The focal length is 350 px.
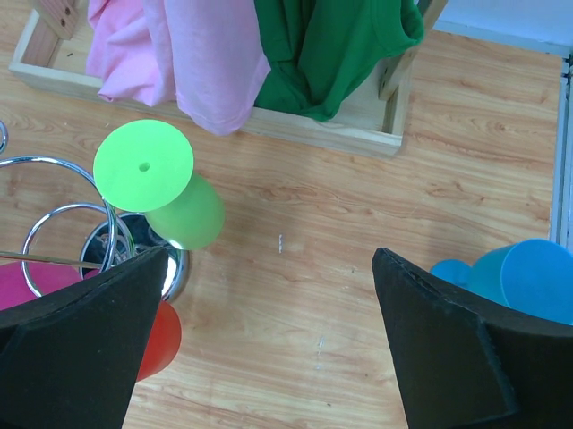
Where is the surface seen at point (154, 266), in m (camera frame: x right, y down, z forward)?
(-0.050, 0.021, 0.135)

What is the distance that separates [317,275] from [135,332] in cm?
38.2

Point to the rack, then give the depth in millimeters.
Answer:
[110, 234], 250 millimeters

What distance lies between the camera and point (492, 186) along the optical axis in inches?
20.37

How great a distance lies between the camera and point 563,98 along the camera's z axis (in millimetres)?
568

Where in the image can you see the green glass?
(169,193)

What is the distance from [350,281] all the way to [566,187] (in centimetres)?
38.2

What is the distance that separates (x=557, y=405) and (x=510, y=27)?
0.711m

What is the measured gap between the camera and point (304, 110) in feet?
1.638

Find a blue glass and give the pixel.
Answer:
[524, 277]

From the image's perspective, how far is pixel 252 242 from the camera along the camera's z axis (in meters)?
0.494

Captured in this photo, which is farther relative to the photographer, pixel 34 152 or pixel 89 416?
pixel 34 152

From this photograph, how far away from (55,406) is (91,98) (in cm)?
55.5

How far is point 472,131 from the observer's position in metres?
0.537

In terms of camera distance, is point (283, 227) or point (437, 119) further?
point (437, 119)

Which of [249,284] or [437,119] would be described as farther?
[437,119]

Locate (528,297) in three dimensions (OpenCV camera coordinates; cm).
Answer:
(26.6, 9.3, 37.5)

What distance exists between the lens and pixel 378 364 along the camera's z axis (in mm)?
459

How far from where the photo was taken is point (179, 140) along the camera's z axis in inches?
10.63

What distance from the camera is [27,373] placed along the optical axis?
0.069 metres
